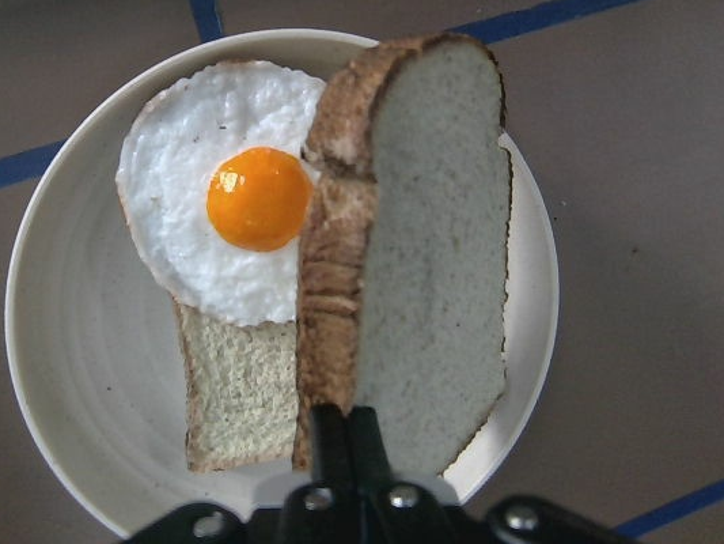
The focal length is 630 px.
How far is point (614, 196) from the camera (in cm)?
27.1
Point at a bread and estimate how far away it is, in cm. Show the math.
Position in the image: (402, 259)
Edges: (397, 467), (410, 40)
Size in the image = sqrt((410 - 397)^2 + (467 - 40)^2) = 427 px
True size: about 10.9 cm
Distance = focal length * true size / size in the image = 630 * 10.9 / 427 = 16.1 cm
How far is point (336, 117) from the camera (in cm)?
14.1
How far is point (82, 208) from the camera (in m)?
0.22
